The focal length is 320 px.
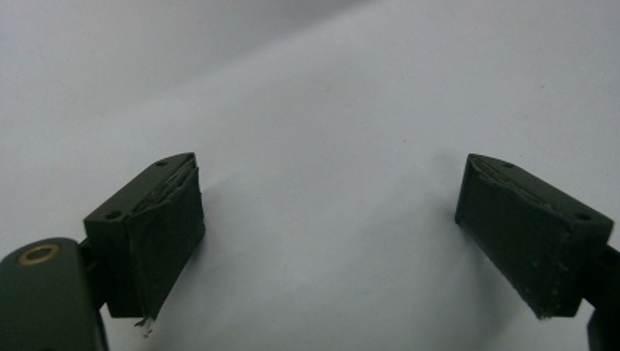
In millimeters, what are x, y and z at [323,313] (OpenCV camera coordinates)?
(4, 39, 89)

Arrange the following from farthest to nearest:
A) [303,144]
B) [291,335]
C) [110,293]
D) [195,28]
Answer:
1. [195,28]
2. [303,144]
3. [291,335]
4. [110,293]

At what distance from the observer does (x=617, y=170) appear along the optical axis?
0.11 meters

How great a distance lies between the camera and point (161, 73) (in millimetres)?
126

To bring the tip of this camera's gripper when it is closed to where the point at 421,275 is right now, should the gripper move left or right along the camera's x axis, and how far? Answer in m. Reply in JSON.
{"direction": "right", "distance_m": 0.023}

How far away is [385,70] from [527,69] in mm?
59

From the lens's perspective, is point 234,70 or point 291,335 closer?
point 291,335

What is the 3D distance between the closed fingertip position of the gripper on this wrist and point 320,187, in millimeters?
9

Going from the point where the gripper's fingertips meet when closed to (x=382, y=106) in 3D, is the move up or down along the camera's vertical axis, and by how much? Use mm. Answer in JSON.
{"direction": "up", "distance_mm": 28}

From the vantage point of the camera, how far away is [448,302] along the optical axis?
3.58 inches

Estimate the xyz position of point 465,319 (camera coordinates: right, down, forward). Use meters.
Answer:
(0.044, 0.041, 0.089)

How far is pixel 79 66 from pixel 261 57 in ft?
0.24

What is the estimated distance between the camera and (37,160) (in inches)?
4.30

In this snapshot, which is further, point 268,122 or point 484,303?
point 268,122

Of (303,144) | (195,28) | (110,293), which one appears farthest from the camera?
(195,28)

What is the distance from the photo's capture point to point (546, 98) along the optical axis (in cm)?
12.3

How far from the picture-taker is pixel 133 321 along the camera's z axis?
85 millimetres

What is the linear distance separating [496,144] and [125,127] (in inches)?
5.32

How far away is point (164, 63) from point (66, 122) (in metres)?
0.04

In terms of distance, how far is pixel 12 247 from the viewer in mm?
97

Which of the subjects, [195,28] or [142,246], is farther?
[195,28]

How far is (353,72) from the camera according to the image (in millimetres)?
128

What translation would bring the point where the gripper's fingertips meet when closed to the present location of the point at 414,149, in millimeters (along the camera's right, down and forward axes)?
(27, -11, 1)

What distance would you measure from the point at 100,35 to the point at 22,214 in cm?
8.0

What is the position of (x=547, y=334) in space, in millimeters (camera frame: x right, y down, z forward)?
(66, 44, 87)

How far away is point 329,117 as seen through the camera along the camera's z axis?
11.8 centimetres
